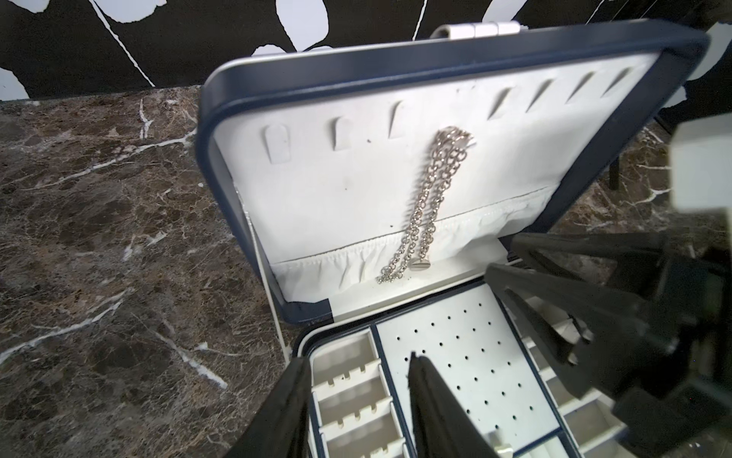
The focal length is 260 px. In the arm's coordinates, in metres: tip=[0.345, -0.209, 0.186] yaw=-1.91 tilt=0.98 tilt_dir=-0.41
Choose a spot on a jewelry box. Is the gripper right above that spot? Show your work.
Jewelry box: pixel (436, 62)
Going straight down, the gripper lands at: (343, 370)
Gap right in the image ≈ 0.023 m
Gap up in the image ≈ 0.093 m
Image right, in the arm's axes = (cos(yaw), sin(yaw)) = (cos(-1.91), sin(-1.91)) = (-0.333, -0.943)
Image up, in the arm's axes = (-sin(yaw), cos(yaw)) = (0.943, -0.333)
Move = gap right × image right + gap up × image up = 0.023 × (-0.333, -0.943) + 0.093 × (0.943, -0.333) = (0.080, -0.053) m
Goal = tip + move = (0.345, -0.209) + (0.080, -0.053) = (0.425, -0.262) m
Length of the move = √(0.080² + (-0.053)²) = 0.096 m
Lined up (within 0.02 m)? 0.096 ≥ 0.02, so no
